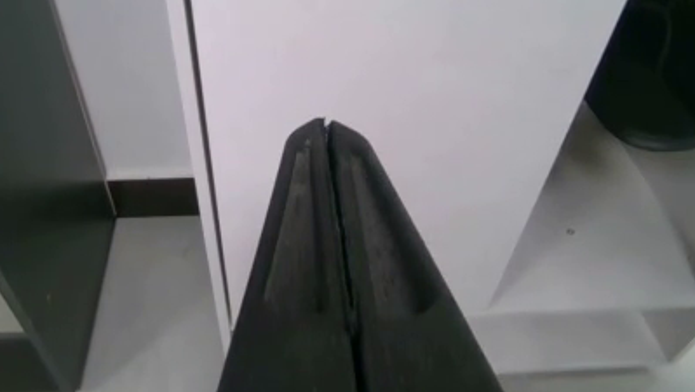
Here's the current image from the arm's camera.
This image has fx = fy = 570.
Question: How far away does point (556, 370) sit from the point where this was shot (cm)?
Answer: The camera is 67.0cm from point (556, 370).

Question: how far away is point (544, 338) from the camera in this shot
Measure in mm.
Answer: Maybe 684mm.

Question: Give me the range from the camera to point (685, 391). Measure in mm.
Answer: Around 691mm.

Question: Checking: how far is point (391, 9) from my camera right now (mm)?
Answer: That's 307mm.

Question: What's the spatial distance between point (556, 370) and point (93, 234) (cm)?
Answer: Estimated: 55.1cm.

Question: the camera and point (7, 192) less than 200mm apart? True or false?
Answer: false

